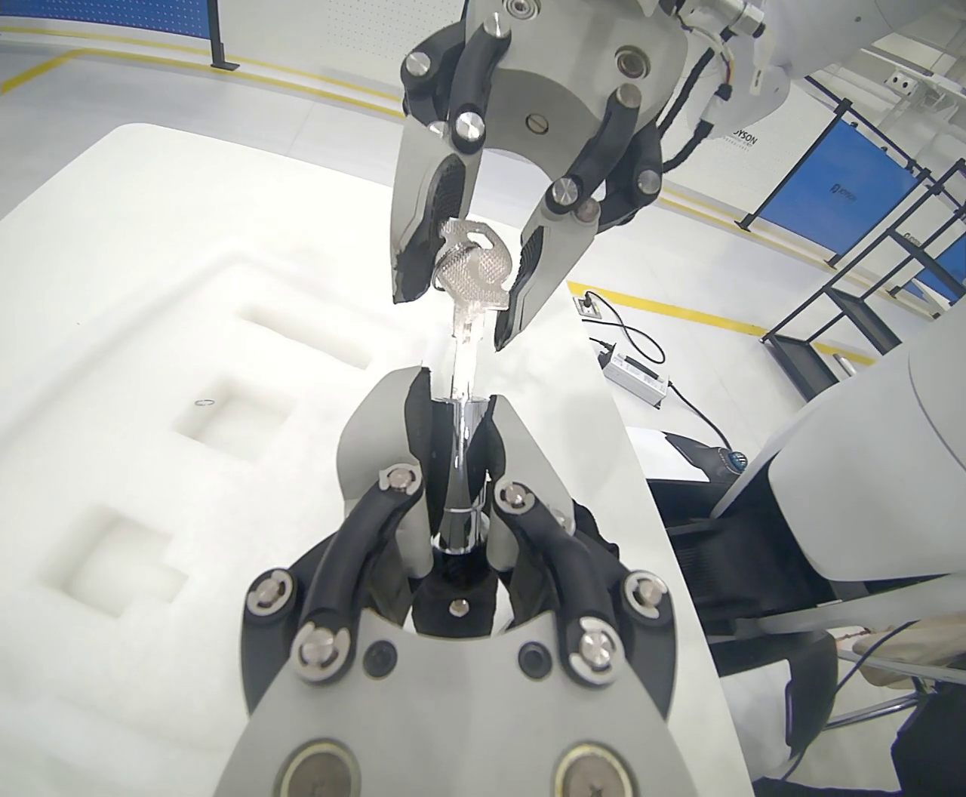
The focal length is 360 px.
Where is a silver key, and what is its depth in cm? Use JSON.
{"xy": [474, 264], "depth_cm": 10.8}
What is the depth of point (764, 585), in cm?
56.1
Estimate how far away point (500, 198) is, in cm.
214.1
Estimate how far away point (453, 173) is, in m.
0.10
